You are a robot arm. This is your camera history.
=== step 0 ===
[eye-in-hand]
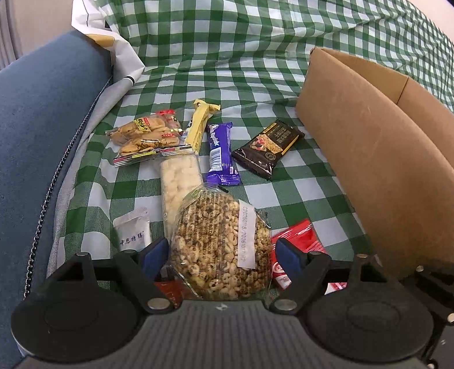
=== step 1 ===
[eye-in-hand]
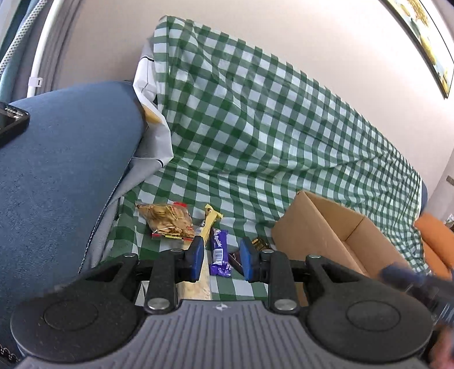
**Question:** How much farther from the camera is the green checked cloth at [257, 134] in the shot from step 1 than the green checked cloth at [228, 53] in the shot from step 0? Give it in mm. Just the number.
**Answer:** 186

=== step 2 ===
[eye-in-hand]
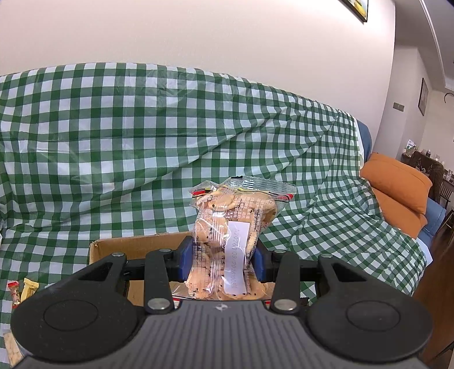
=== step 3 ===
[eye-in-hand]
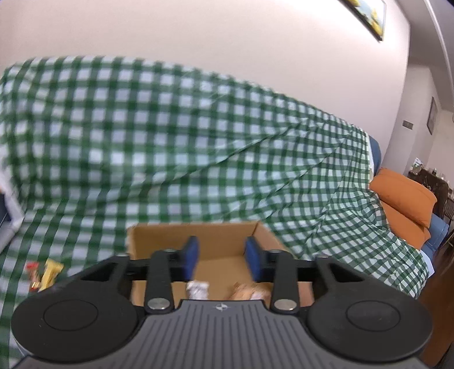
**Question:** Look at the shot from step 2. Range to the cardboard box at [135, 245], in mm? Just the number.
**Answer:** 358

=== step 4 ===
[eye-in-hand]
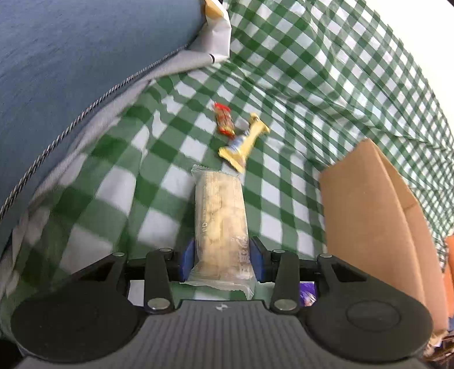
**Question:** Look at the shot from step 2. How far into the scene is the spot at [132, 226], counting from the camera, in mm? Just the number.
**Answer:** 542

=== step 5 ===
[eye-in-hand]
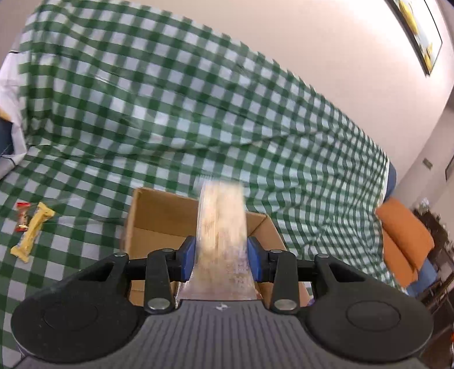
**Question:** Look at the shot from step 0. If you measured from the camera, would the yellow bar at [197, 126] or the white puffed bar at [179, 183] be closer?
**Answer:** white puffed bar

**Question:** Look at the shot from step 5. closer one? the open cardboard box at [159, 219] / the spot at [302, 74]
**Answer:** open cardboard box at [159, 219]

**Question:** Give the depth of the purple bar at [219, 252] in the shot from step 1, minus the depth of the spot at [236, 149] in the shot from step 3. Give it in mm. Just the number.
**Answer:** -345

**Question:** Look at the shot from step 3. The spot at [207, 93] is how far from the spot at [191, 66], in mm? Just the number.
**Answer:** 153

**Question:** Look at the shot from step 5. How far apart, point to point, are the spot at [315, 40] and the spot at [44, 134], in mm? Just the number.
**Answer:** 968

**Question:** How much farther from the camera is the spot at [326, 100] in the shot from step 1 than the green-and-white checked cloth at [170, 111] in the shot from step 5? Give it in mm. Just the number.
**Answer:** 171

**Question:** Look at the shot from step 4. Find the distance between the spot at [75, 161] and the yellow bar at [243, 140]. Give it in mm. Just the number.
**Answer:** 208

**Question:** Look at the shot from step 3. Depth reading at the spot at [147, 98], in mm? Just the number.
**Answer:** 543

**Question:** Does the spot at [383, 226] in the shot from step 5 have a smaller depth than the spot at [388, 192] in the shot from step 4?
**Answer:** no

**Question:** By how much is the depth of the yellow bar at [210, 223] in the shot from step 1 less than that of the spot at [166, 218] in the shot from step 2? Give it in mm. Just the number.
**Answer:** 207

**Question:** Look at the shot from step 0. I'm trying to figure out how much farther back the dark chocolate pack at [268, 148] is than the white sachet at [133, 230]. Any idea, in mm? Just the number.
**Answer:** 85

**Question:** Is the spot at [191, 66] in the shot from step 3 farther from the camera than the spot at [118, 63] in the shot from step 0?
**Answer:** yes

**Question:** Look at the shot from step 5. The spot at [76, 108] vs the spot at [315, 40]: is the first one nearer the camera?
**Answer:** yes

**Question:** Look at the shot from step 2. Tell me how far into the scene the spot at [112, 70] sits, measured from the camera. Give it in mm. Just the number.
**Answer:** 477

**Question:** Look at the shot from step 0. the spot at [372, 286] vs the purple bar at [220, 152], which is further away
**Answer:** purple bar at [220, 152]

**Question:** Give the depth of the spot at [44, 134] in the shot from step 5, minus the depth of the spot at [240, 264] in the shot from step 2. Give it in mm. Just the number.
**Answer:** 290

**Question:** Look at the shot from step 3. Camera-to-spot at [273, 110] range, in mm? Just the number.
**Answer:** 749

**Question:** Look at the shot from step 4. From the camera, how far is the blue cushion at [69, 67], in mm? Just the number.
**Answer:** 100

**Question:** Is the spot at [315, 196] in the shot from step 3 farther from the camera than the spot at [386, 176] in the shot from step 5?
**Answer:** no

